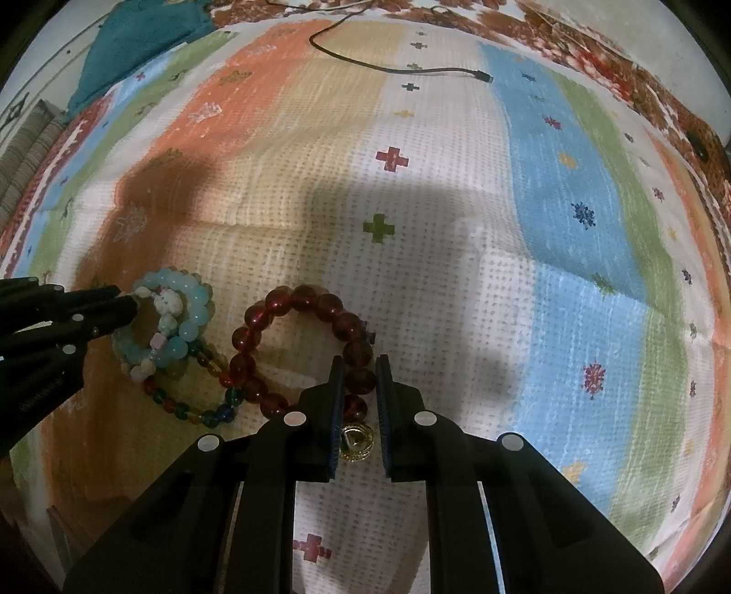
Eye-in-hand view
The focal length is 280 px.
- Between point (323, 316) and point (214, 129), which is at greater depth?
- point (214, 129)
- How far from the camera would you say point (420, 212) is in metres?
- around 0.145 metres
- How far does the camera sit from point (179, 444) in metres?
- around 0.110 metres
